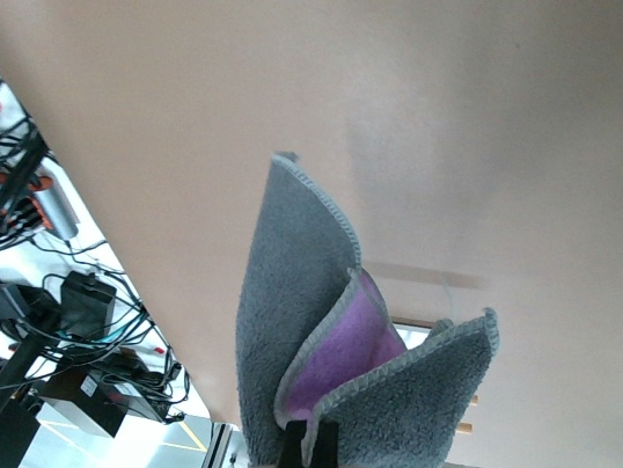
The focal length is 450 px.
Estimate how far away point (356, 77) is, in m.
0.40
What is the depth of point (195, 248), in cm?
62.5
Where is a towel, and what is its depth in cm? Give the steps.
Pixel: (323, 353)
Endpoints: (240, 302), (492, 356)
Size in the image = sqrt((492 - 240)**2 + (356 - 302)**2) = 258 px
Physical size ~ 10.5 cm
Distance = focal length * physical size / size in the image = 450 * 10.5 / 258 = 18.3 cm
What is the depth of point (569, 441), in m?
0.91
